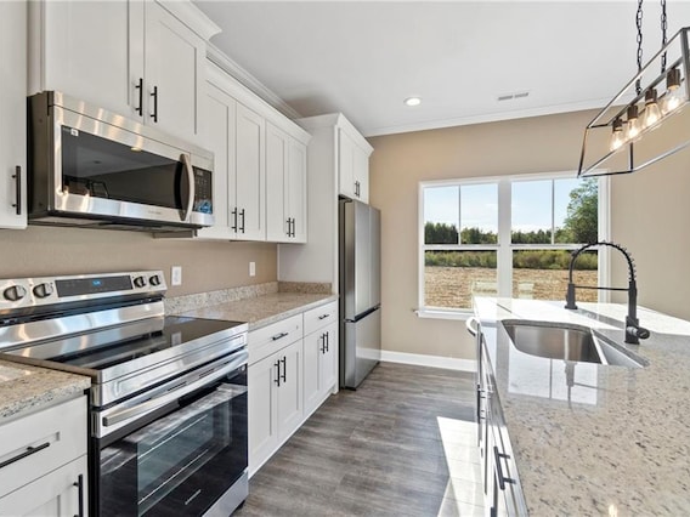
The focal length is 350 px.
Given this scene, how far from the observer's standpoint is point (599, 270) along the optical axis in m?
3.47

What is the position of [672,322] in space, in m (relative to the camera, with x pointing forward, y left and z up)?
(1.85, -1.73, -0.34)

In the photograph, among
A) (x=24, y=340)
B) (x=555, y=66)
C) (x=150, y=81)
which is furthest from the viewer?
(x=555, y=66)

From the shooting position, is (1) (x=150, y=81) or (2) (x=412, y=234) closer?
(1) (x=150, y=81)

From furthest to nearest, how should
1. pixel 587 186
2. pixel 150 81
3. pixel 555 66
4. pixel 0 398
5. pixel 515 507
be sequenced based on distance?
pixel 587 186 → pixel 555 66 → pixel 150 81 → pixel 0 398 → pixel 515 507

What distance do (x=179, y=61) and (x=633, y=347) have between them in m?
2.45

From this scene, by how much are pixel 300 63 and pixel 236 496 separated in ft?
9.19

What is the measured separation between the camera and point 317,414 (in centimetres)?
280

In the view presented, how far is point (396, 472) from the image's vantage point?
2087 millimetres

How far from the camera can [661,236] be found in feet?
10.7

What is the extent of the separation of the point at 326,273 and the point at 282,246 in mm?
522

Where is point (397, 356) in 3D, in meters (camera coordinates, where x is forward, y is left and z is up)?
(4.13, -0.62, -1.16)

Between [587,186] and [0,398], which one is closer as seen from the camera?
[0,398]

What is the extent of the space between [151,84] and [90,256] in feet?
2.88

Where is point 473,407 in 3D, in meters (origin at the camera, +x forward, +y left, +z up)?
(2.94, -1.08, -1.25)

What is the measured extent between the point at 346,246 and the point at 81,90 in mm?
2202

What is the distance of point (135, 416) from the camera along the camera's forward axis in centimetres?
119

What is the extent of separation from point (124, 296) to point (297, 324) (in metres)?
1.06

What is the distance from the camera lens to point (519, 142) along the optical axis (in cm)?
368

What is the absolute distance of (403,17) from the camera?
2134mm

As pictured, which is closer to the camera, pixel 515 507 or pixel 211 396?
pixel 515 507

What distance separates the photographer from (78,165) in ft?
4.31

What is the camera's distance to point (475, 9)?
2.07 meters
